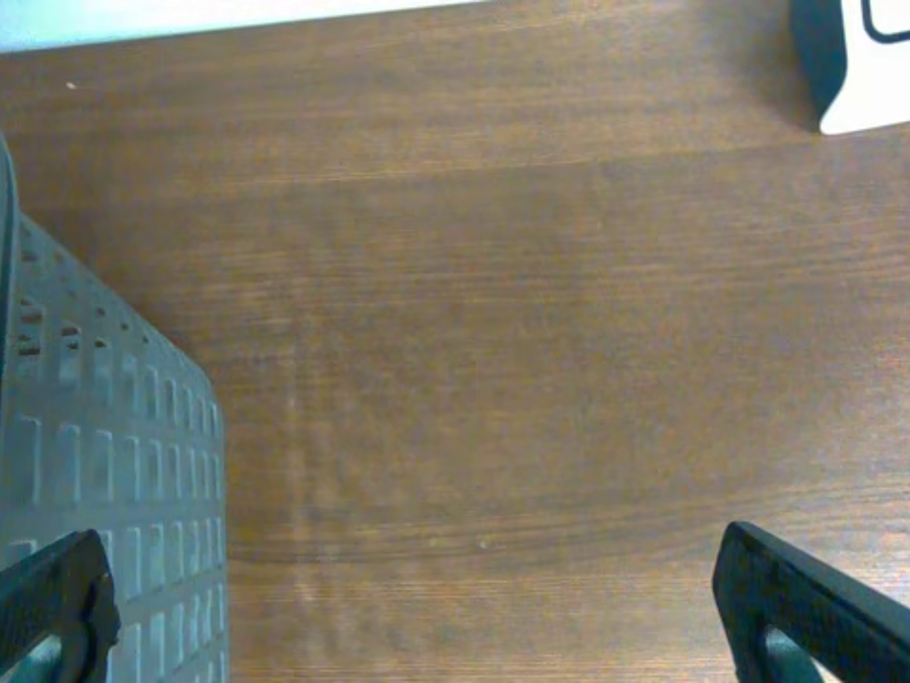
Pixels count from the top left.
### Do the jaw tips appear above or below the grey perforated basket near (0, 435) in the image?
Below

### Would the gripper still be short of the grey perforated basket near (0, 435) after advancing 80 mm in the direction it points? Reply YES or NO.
NO

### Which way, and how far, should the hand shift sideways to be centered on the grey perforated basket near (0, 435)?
Left by 9.8 cm

